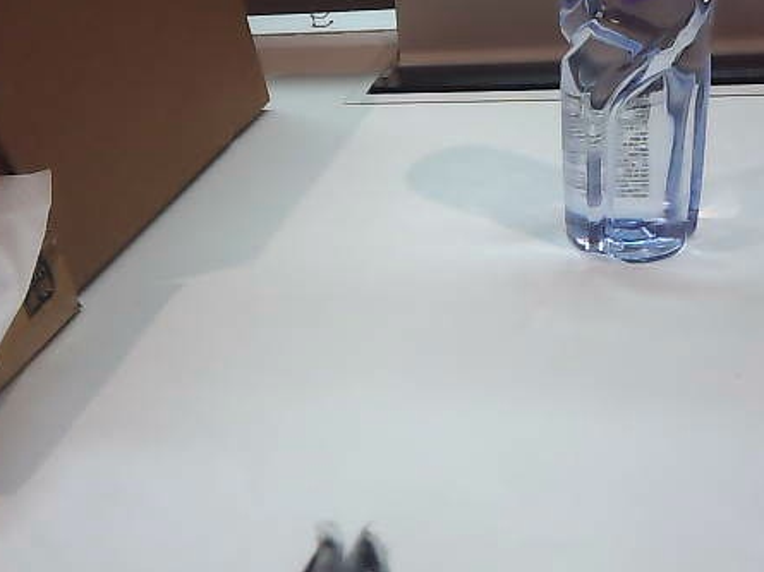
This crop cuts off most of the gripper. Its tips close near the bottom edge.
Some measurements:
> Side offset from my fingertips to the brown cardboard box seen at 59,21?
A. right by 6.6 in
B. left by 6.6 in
B
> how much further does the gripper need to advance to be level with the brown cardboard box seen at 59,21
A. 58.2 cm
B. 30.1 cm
B
